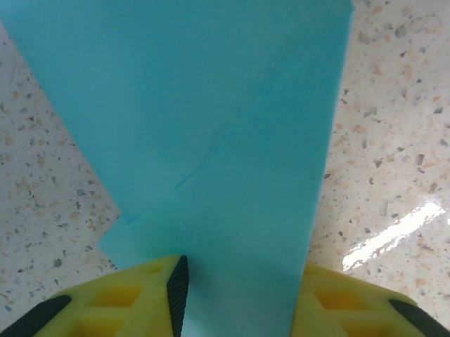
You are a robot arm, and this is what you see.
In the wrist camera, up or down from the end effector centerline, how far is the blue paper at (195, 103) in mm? up by 50 millimetres
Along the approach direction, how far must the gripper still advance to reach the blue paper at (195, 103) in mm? 26 millimetres
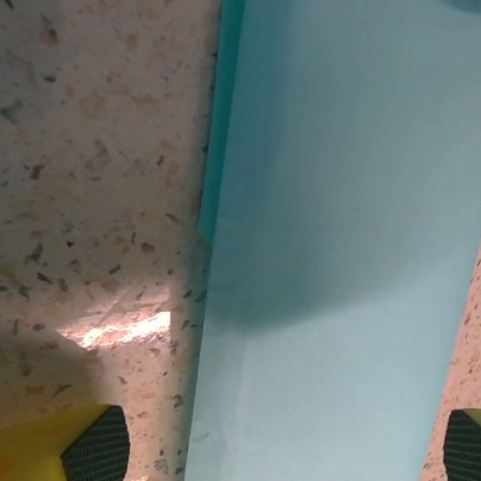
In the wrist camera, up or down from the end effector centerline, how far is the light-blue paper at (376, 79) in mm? up by 61 millimetres
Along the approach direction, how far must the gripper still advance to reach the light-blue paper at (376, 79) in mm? 46 millimetres
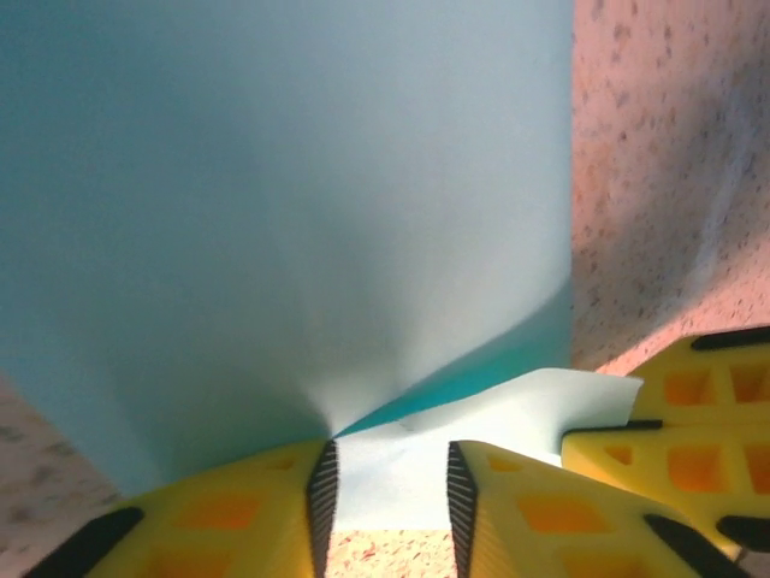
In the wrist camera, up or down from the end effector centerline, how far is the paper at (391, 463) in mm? down by 10 millimetres
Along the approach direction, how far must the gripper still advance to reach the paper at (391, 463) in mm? 9 millimetres
